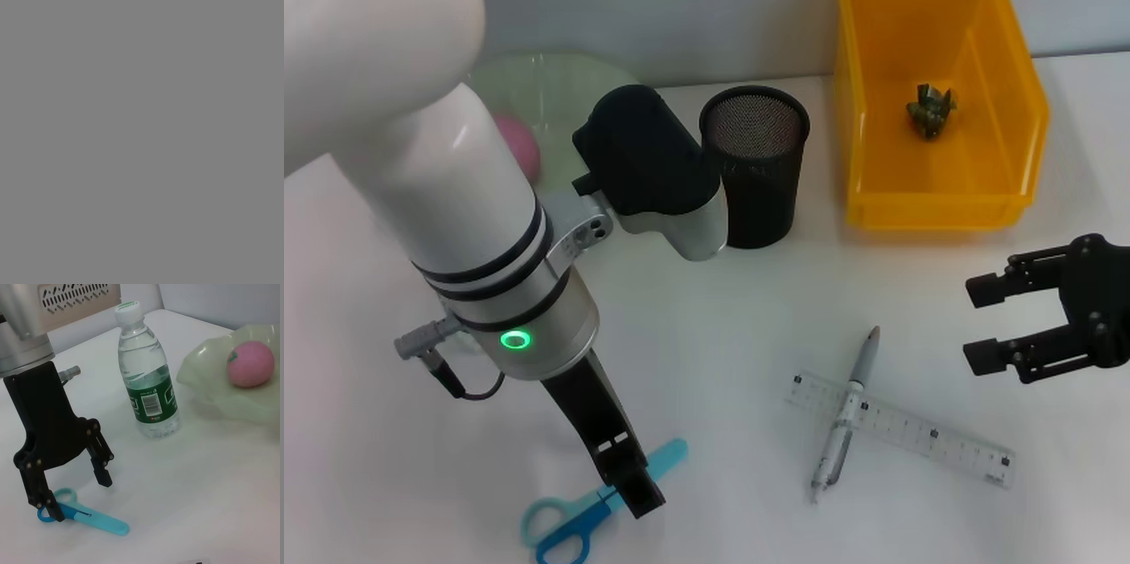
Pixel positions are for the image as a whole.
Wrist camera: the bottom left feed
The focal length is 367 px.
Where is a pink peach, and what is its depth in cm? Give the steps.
Position in the image: (249, 363)
Opposite edges: (250, 341), (250, 387)
Size in pixels = 387 - 341 = 46 px
Real size: about 6.5 cm
Depth = focal length * real size / size in pixels = 367 * 6.5 / 46 = 51.9 cm
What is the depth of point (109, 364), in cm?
75.6
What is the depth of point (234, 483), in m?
0.40
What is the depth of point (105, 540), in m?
0.39
